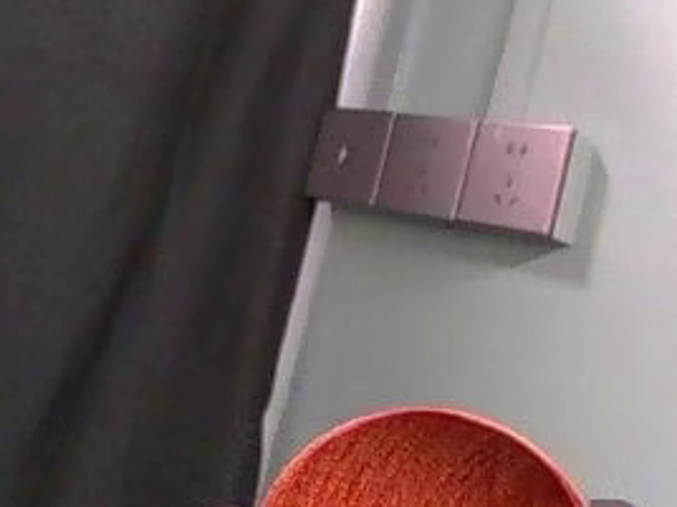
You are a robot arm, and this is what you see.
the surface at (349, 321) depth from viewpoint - 907 millimetres
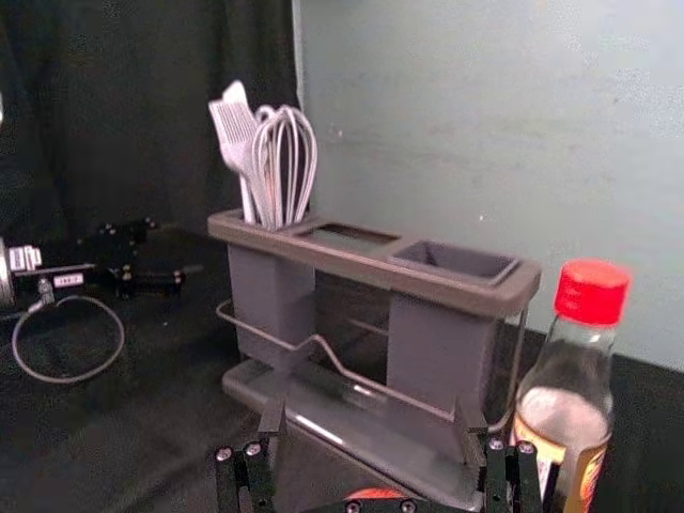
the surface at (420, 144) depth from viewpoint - 806 millimetres
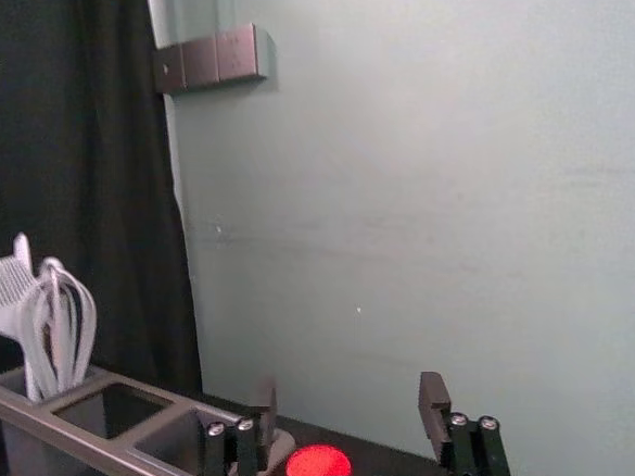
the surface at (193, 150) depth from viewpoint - 910 millimetres
